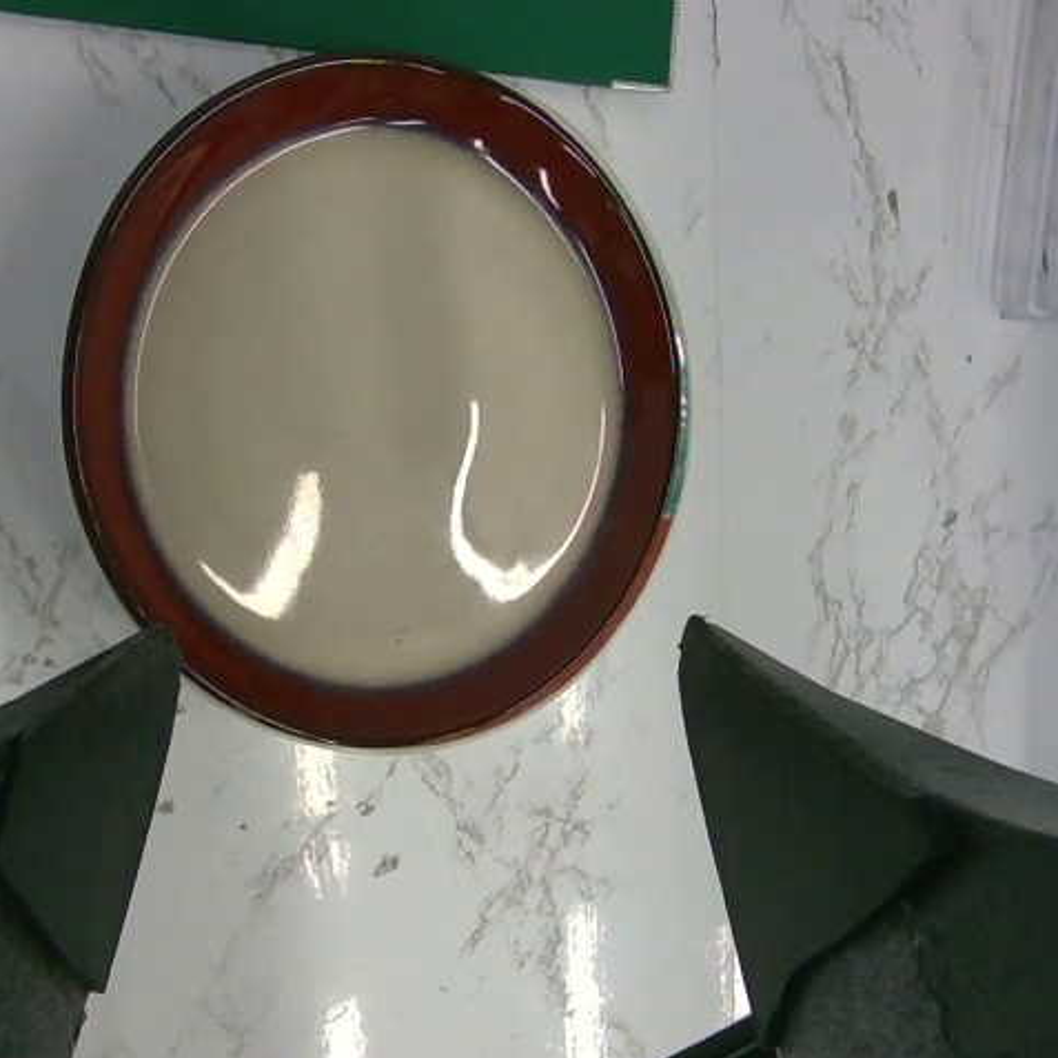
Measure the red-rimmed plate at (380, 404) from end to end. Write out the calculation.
True size ≈ 19.1 cm
Edges: (374, 58), (374, 746)
Size in the image = 746 - 58 = 688 px
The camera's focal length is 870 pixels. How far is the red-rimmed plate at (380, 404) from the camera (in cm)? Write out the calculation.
Distance from the camera = focal length · true size / size in the image = 870 · 19.1 / 688 = 24.2 cm
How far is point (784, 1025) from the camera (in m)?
0.10
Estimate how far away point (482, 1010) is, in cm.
34.6
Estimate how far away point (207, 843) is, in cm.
28.6
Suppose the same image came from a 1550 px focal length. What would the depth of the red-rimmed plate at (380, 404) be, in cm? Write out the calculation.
Distance from the camera = focal length · true size / size in the image = 1550 · 19.1 / 688 = 43.0 cm
